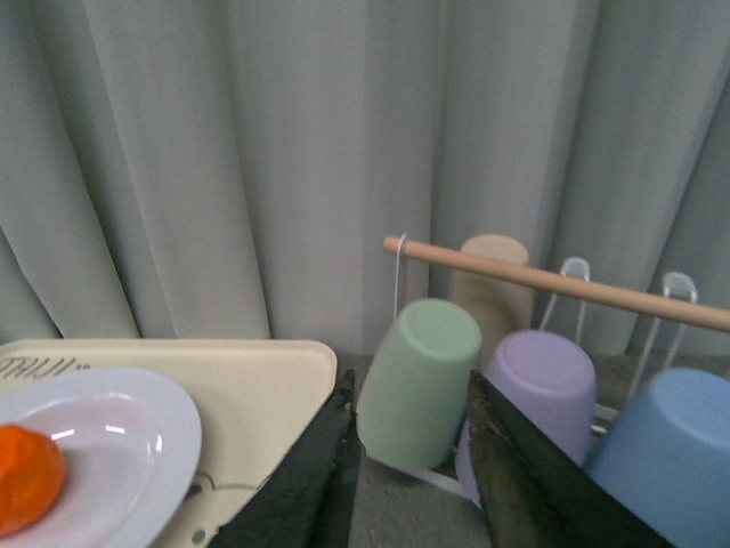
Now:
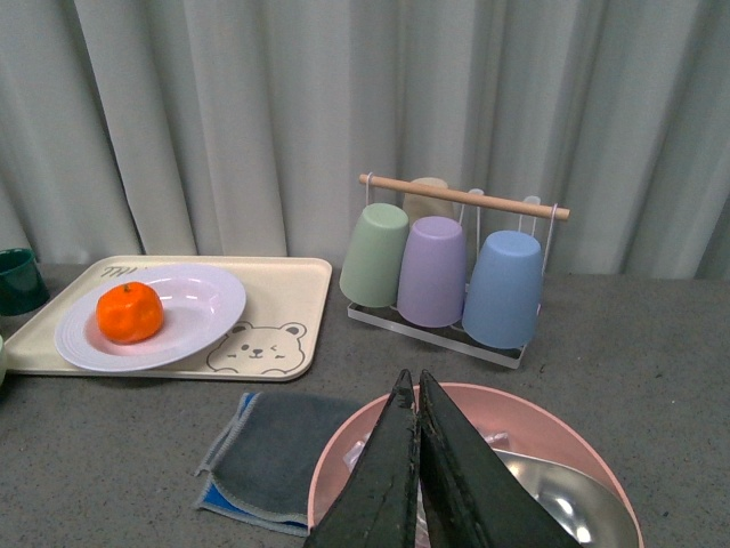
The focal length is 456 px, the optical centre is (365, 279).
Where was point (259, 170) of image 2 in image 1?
[221, 223]
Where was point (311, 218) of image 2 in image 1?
[304, 287]
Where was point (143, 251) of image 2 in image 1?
[58, 333]
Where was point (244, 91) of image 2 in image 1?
[188, 101]
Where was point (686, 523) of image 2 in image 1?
out of view
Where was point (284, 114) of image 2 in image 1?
[257, 136]
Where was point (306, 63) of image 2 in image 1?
[290, 52]
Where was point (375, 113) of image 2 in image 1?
[404, 133]
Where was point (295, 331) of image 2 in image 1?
hidden
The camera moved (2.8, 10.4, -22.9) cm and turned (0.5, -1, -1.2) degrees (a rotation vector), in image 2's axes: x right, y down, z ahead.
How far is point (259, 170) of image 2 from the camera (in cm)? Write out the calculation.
Same point in image 1: (221, 223)
Lens distortion: small
Corrected for the turn = (221, 223) rotated by (-0.5, 1, 1.2) degrees = (231, 224)
Shift in y = 224 - 170 = 54 px
Pixels from centre = 224 - 279 = -55 px
Depth = (focal length * move down - pixels from centre * move ahead) / shift = (456 * 10.4 - (-55) * (-22.9)) / 54 = (4742.4 - 1259.5) / 54 = 3482.9 / 54 = 64.5 cm
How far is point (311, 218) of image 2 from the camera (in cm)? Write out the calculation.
Same point in image 1: (304, 287)
Lens distortion: small
Corrected for the turn = (304, 287) rotated by (-0.5, 1, 1.2) degrees = (312, 290)
Shift in y = 290 - 218 = 72 px
Pixels from centre = 290 - 279 = 11 px
Depth = (focal length * move down - pixels from centre * move ahead) / shift = (456 * 10.4 - 11 * (-22.9)) / 72 = (4742.4 - (-251.9)) / 72 = 4994.3 / 72 = 69.4 cm
